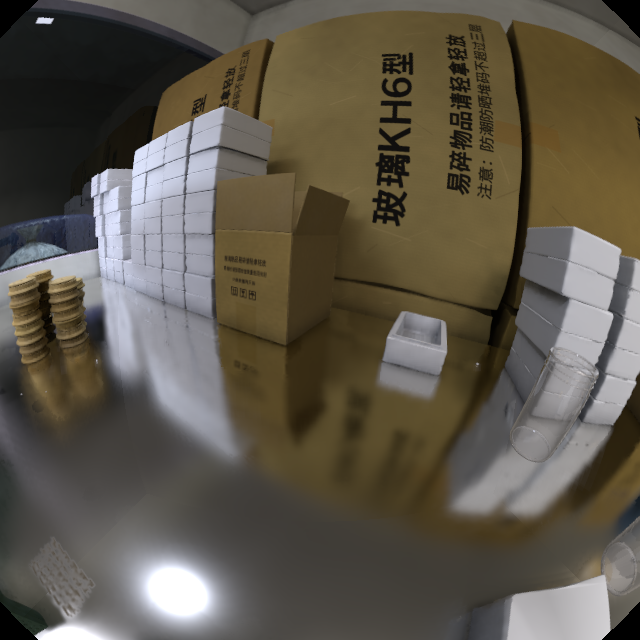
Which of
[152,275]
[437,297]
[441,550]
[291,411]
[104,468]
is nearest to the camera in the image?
[441,550]

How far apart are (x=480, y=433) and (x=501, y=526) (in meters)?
0.13

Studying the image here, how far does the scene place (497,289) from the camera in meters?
0.47

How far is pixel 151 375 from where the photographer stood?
0.30m

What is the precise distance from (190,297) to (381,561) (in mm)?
567

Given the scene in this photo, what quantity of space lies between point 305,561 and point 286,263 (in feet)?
1.19

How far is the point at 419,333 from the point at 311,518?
0.43 metres

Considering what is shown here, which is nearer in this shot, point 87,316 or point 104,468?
point 104,468

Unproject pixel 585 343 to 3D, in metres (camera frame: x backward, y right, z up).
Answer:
(-0.211, 0.357, -0.032)

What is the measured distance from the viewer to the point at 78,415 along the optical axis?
0.19 meters

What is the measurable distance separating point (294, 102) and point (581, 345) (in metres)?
0.81

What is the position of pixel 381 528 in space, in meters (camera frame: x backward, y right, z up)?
(-0.148, 0.047, -0.161)

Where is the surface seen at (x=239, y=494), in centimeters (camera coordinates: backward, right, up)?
(-16.9, -6.6, -14.3)

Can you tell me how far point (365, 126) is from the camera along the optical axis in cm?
47.8

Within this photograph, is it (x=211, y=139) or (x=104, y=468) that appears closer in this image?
(x=104, y=468)

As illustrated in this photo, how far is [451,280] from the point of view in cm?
51.0

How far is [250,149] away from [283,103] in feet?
0.88

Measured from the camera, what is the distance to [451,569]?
0.10 meters

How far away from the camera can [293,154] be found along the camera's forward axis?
0.57m

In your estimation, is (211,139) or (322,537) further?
(211,139)

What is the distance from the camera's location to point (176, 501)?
148 millimetres

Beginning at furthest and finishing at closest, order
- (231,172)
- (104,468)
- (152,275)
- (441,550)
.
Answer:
(152,275), (231,172), (104,468), (441,550)

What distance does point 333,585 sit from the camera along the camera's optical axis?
104mm
